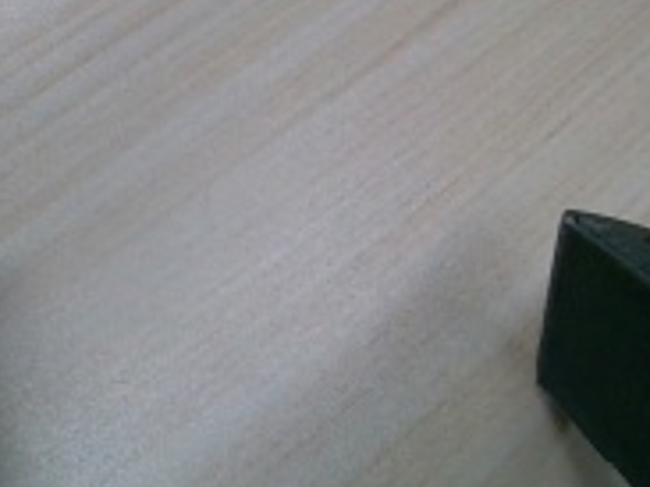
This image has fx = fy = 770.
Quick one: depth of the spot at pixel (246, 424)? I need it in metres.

Approx. 0.100 metres.

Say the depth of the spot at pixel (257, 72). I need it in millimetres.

Approx. 126 millimetres.

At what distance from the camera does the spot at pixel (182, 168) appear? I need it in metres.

Approx. 0.115 metres.

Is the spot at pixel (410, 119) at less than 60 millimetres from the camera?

No.

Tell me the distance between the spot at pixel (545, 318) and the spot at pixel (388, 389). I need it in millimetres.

Approx. 21 millimetres.

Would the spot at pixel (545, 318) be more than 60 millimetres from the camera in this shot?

Yes.

